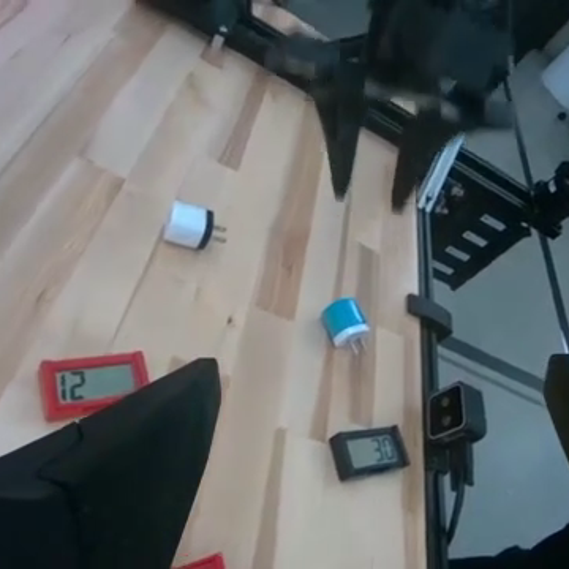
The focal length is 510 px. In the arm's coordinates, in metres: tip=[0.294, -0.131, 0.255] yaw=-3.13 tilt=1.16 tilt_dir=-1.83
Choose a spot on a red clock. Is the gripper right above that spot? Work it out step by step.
Red clock: at (84, 381)
Spot straight below the gripper: below the image
Error right in the image ≈ -0.053 m
Error up in the image ≈ 0.118 m
Image right, in the arm's axes = (cos(yaw), sin(yaw)) = (cos(-3.13), sin(-3.13)) = (-1.000, -0.012)
Image up, in the arm's axes = (-sin(yaw), cos(yaw)) = (0.012, -1.000)
Move = error right × image right + error up × image up = -0.053 × (-1.000, -0.012) + 0.118 × (0.012, -1.000) = (0.054, -0.117) m
New position = tip + move = (0.294, -0.131) + (0.054, -0.117) = (0.348, -0.248) m
Distance to move = √(0.054² + (-0.117)²) = 0.129 m
Lined up (within 0.02 m)? 0.129 ≥ 0.02, so no
